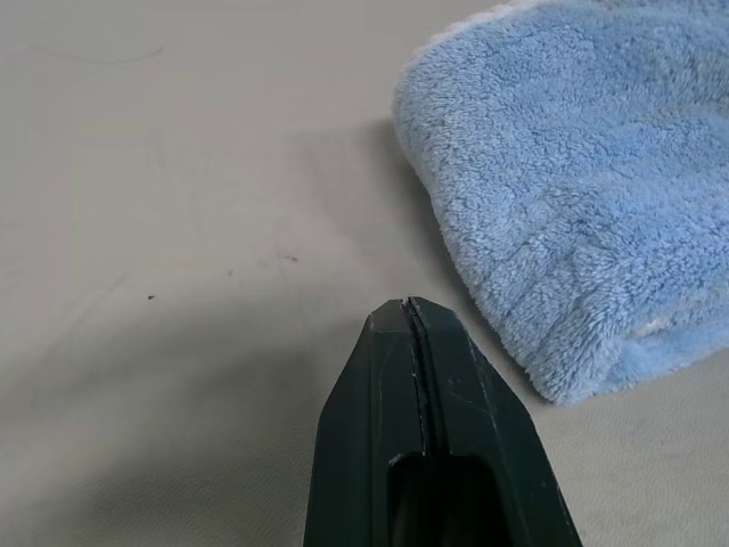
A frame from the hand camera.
Operator: Which is closer: the surface at (218,248), the surface at (567,244)?
Robot: the surface at (567,244)
Operator: Which is closer: the surface at (668,219), the surface at (237,325)?
Robot: the surface at (668,219)
Operator: Which is closer: the surface at (346,369), the surface at (508,112)?
Robot: the surface at (346,369)
Operator: Estimate the camera's range to the surface at (639,260).
Robot: 9.6 cm
Operator: What is the distance between the surface at (567,244) and the surface at (218,248), measured point to point?
Robot: 10.0 cm
Operator: Say how far the surface at (508,112) is from the surface at (346,369).
Robot: 8.5 cm
